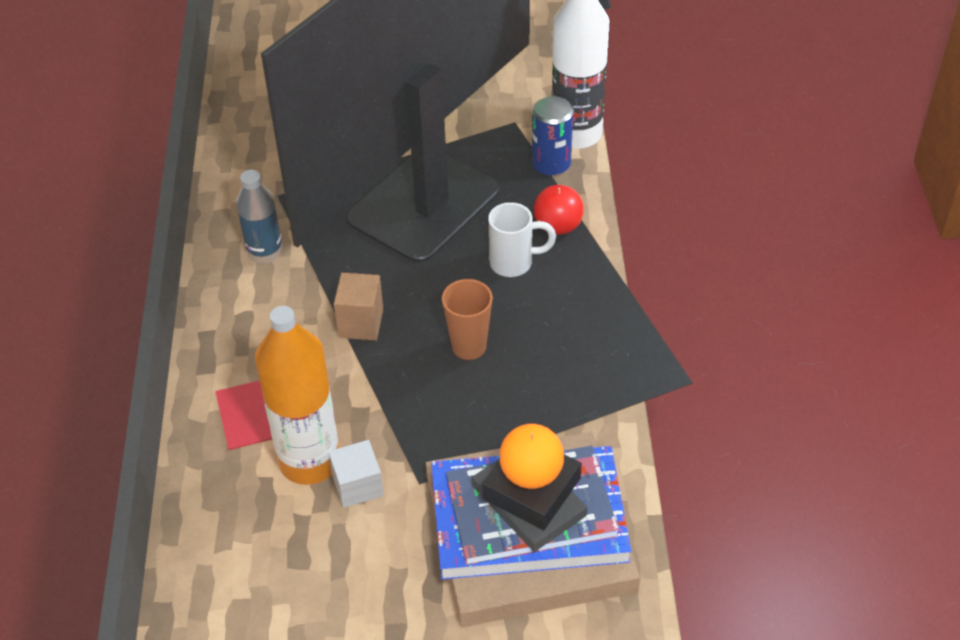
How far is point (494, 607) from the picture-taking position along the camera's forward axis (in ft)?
6.00

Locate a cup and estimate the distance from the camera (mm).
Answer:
(467,317), 2048 mm

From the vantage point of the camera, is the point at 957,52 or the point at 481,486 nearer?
the point at 481,486

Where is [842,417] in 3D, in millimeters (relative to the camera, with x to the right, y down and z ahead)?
(707, 190, 2804)

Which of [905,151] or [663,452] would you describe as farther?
[905,151]

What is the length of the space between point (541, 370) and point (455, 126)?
0.56 meters

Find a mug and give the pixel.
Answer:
(514, 239)

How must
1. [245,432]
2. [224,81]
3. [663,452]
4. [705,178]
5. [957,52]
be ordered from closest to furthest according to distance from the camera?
[245,432] < [224,81] < [663,452] < [957,52] < [705,178]

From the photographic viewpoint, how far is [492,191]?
2.35m

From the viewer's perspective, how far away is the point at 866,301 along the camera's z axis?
3.00 meters

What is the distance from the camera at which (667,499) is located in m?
2.69

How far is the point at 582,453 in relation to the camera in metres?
1.93

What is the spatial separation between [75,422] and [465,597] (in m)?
1.27

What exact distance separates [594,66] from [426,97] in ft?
1.05

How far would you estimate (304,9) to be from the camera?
8.847 ft

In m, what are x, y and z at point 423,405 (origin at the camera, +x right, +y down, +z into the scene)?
(-0.082, 0.124, 2.084)

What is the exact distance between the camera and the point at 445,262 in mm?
2267

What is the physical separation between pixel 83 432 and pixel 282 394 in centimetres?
111.0

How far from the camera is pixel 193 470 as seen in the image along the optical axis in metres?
2.02
